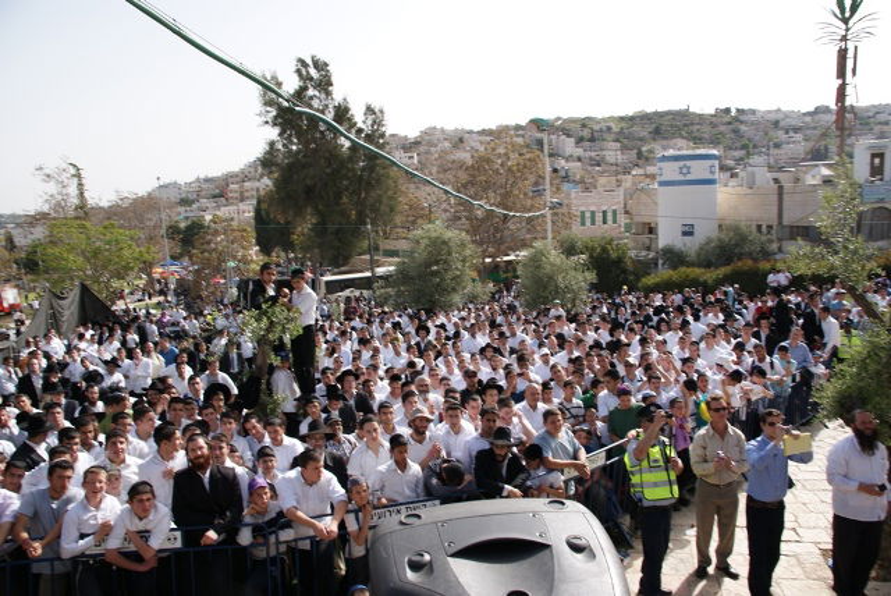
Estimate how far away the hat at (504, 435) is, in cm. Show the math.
Endpoints: (489, 439), (519, 441)
Real size ≈ 28.0 cm
Size in pixels = √((519 - 489)² + (441 - 439)²) = 30 px
Focal length ≈ 670 px
Depth = focal length · real size / size in pixels = 670 · 28.0 / 30 = 625.3 cm
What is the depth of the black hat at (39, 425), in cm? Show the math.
Endpoints: (25, 431), (47, 420)
Real size ≈ 23.0 cm
Size in pixels = √((47 - 25)² + (431 - 420)²) = 25 px
Depth = focal length · real size / size in pixels = 670 · 23.0 / 25 = 616.4 cm
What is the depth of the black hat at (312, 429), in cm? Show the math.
Endpoints: (301, 433), (326, 433)
Real size ≈ 22.3 cm
Size in pixels = 326 - 301 = 25 px
Depth = focal length · real size / size in pixels = 670 · 22.3 / 25 = 597.6 cm
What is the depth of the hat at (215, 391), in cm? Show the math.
Endpoints: (203, 394), (232, 394)
Real size ≈ 35.2 cm
Size in pixels = 232 - 203 = 29 px
Depth = focal length · real size / size in pixels = 670 · 35.2 / 29 = 813.2 cm
